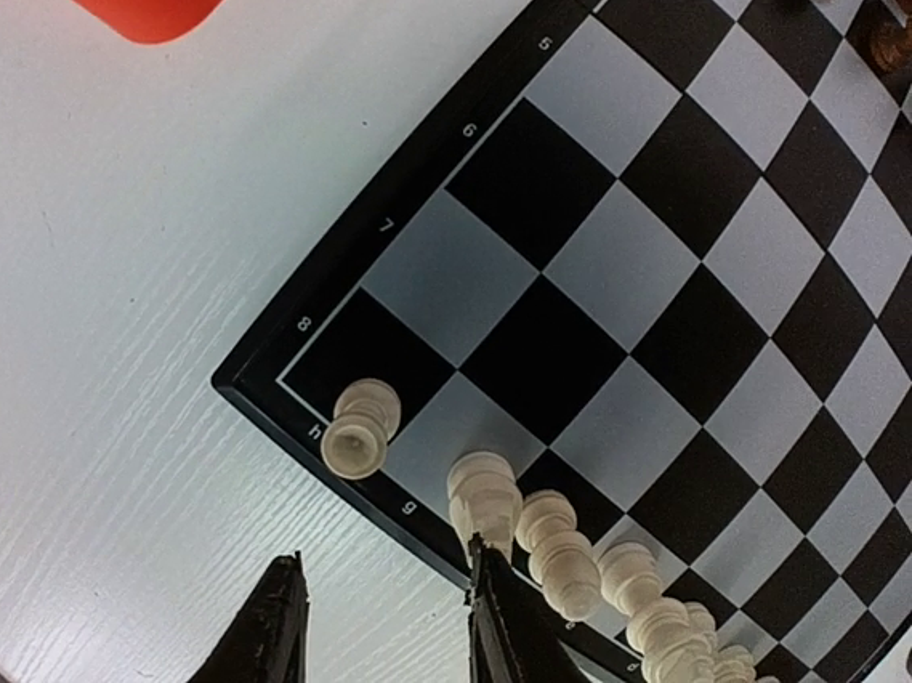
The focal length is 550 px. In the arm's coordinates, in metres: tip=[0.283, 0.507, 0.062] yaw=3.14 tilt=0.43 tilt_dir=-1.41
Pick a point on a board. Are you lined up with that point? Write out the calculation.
Board: at (621, 274)
Going straight down, the gripper lands at: (397, 492)
Error right in the picture ≈ 0.057 m
Error up in the picture ≈ 0.055 m
Picture right, in the arm's axes = (cos(yaw), sin(yaw)) = (cos(3.14), sin(3.14)) = (-1.000, 0.002)
Picture up, in the arm's axes = (-sin(yaw), cos(yaw)) = (-0.002, -1.000)
Move = error right × picture right + error up × picture up = 0.057 × (-1.000, 0.002) + 0.055 × (-0.002, -1.000) = (-0.057, -0.055) m
Target = tip + move = (0.283, 0.507) + (-0.057, -0.055) = (0.226, 0.452) m
Length of the move = √((-0.057)² + (-0.055)²) = 0.079 m
Lined up (within 0.02 m)? 0.079 ≥ 0.02, so no
